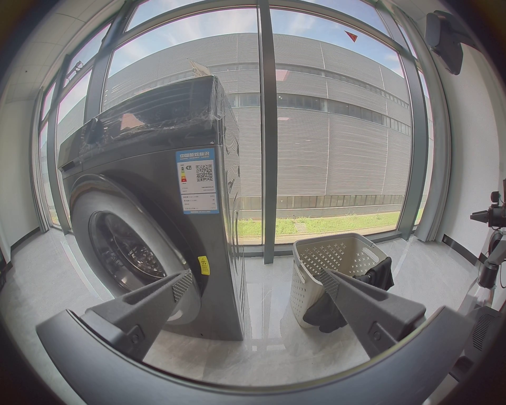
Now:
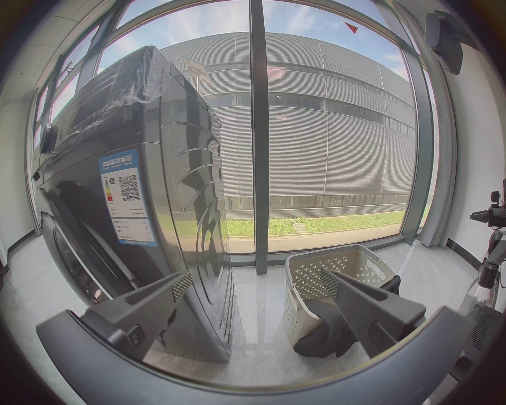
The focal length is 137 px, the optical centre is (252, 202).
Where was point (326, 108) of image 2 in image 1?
[327, 108]
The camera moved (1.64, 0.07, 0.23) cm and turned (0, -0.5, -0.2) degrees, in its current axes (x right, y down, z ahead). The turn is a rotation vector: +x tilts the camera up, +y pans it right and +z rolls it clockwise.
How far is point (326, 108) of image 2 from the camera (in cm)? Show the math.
In image 1: (327, 108)
Lens distortion: too large to triangulate
Estimated depth ≈ 51.8 cm
